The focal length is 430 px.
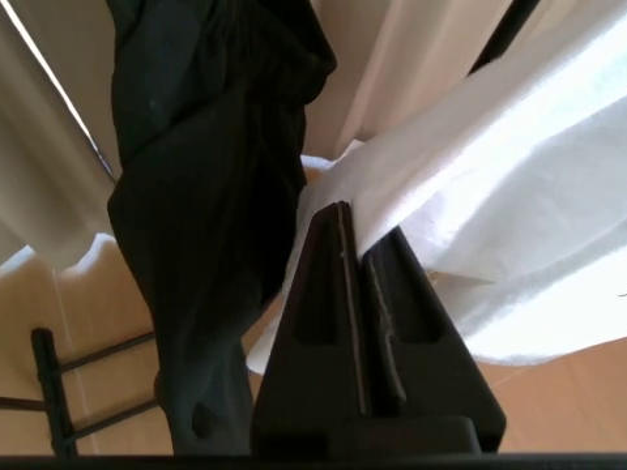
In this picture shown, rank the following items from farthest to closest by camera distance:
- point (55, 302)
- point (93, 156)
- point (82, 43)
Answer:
point (55, 302) > point (93, 156) > point (82, 43)

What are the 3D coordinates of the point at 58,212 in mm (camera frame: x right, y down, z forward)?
(-608, -55, 1013)

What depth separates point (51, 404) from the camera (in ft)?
3.318

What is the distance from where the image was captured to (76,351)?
1.076 m

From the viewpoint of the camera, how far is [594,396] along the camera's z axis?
1.156 meters

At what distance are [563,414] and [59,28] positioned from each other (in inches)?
55.86

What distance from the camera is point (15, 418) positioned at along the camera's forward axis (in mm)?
999

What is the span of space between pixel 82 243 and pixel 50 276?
12.3cm

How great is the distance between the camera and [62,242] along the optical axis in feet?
3.580

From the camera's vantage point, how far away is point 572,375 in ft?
3.867

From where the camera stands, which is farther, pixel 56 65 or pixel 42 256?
pixel 42 256

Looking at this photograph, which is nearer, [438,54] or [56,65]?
[56,65]

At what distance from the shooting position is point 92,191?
1007 mm

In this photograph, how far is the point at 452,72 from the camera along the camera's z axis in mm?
1184

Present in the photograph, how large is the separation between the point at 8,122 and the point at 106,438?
0.733 meters

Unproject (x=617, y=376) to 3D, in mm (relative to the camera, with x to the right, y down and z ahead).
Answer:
(867, 405, 1185)

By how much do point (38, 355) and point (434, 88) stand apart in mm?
1274

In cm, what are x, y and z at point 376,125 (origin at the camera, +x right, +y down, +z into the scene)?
(19.1, -32.9, 127.2)

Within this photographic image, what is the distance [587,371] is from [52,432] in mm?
1403

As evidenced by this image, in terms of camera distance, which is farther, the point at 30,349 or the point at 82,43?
the point at 30,349

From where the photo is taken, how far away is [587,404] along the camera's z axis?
45.12 inches

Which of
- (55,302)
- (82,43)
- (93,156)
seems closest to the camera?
(82,43)

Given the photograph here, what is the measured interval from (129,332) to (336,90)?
81.7cm
